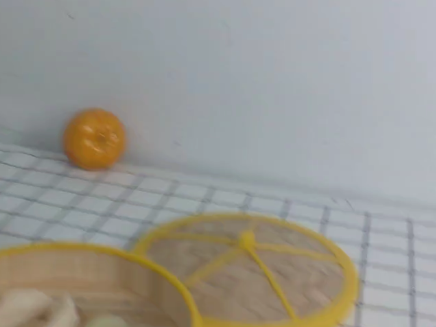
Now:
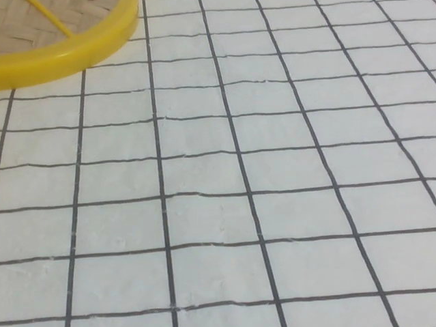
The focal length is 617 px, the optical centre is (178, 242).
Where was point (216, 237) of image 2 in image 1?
out of view
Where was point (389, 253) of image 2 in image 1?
out of view
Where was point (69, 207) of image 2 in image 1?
out of view
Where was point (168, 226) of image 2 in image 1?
out of view
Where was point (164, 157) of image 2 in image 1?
out of view
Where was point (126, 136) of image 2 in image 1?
out of view
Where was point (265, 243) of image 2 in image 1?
out of view
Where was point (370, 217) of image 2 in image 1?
out of view
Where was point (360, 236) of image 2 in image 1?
out of view
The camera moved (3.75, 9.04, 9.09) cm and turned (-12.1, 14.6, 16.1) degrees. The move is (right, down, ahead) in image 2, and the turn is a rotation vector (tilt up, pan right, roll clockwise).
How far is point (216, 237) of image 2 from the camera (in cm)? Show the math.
In image 1: out of view, so can't triangulate
Depth ≈ 31.5 cm
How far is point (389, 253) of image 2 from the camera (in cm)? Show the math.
In image 1: out of view, so can't triangulate
Depth ≈ 30.0 cm
